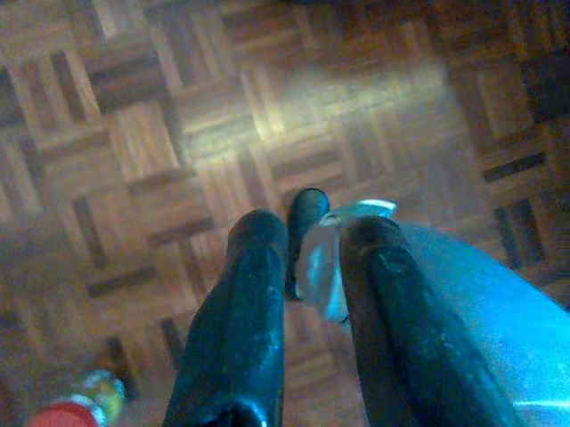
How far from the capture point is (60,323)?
0.633m

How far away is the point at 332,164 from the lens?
0.641m

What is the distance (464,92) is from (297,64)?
31.2cm

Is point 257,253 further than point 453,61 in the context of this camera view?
No

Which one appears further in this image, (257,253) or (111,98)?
(111,98)

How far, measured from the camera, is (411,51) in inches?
25.08

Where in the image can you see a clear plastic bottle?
(325, 267)

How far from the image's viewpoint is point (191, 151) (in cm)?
63.0

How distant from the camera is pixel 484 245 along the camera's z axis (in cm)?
66.5

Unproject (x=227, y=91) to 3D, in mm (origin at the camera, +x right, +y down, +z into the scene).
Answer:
(-99, -220, 627)

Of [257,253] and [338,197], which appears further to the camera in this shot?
[338,197]

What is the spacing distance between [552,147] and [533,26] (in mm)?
228

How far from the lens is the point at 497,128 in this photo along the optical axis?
25.73 inches

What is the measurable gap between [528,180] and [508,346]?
683 mm

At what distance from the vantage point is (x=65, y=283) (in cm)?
63.0

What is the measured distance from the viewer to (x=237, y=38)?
62.3cm

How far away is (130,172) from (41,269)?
0.230m

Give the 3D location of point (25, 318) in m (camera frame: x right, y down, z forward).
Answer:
(-0.455, 0.181, 0.629)
